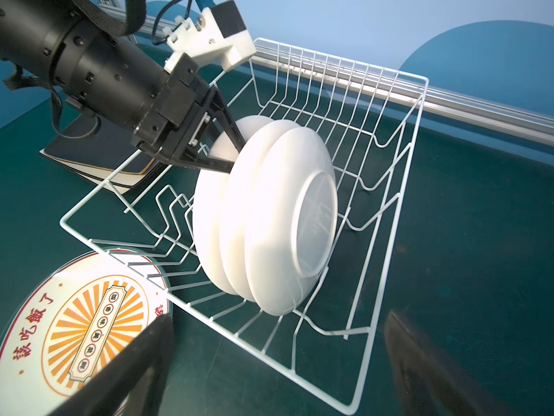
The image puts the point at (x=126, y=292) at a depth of 31.4 centimeters.
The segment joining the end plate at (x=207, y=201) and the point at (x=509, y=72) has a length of 52.9 centimeters.
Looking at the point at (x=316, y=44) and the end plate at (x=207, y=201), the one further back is the point at (x=316, y=44).
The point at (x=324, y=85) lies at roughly 48.7 centimeters from the camera.
